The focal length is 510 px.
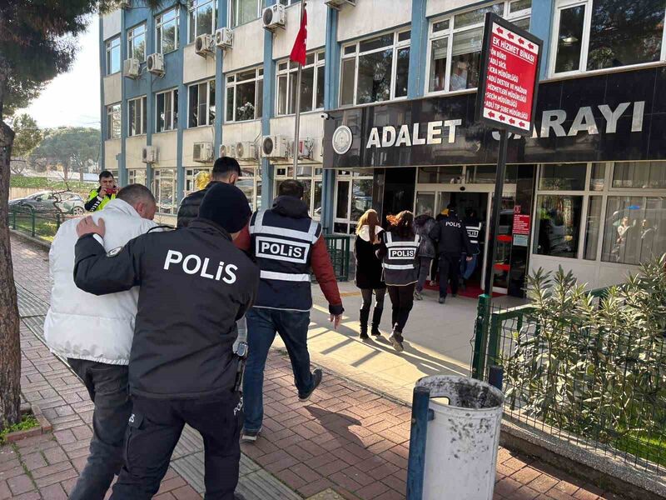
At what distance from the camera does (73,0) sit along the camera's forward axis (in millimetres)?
4547

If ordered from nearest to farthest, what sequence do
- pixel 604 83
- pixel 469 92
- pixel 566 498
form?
pixel 566 498, pixel 604 83, pixel 469 92

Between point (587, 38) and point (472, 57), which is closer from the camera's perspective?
point (587, 38)

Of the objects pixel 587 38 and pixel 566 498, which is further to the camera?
pixel 587 38

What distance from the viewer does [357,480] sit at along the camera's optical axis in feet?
11.2

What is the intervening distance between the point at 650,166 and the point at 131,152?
20747 millimetres

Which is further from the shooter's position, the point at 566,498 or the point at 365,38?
the point at 365,38

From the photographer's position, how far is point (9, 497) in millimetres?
3008

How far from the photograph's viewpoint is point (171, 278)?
2291 mm

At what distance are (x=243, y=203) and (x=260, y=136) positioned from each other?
13186mm

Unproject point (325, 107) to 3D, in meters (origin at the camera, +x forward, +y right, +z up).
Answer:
(13.13, -0.21, 3.70)

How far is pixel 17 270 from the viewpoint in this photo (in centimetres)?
1121

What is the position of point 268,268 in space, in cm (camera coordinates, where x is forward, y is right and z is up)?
(385, -49, -14)

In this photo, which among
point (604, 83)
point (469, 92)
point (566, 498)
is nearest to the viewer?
point (566, 498)

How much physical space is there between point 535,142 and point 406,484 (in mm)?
7265

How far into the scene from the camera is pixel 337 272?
11.2 metres

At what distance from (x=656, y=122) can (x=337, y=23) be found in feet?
26.6

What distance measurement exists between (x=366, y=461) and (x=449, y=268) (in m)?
6.56

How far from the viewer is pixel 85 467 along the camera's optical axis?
8.86 ft

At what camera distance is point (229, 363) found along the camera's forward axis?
2486mm

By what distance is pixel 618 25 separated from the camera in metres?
8.16

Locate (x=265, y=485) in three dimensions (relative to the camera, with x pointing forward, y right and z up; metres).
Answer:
(3.28, -0.43, -1.52)

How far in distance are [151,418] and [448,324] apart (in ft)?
19.7
